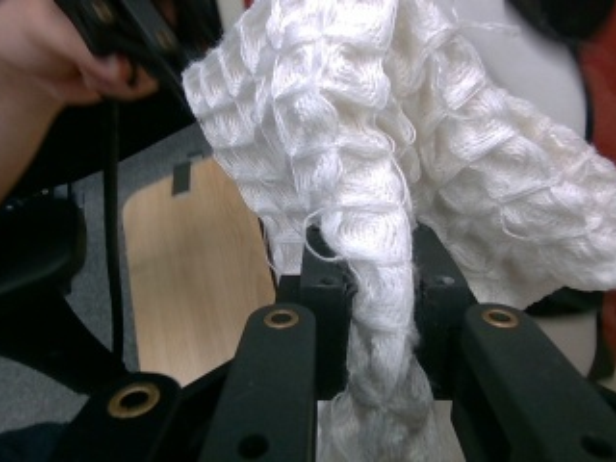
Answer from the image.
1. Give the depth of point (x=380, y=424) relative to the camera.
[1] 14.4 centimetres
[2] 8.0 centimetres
[2] 8.0 centimetres
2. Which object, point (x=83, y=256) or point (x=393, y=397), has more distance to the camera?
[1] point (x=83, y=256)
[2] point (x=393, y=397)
[1] point (x=83, y=256)
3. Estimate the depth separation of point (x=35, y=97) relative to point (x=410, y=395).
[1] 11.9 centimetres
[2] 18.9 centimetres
[2] 18.9 centimetres
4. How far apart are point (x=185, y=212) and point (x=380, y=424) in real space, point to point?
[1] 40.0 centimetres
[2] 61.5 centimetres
[1] 40.0 centimetres
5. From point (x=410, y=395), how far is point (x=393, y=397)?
0.3 centimetres
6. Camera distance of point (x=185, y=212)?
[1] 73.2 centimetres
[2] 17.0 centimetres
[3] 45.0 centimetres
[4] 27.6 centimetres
[3] 45.0 centimetres
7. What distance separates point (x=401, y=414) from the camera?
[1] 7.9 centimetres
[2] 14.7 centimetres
[1] 7.9 centimetres
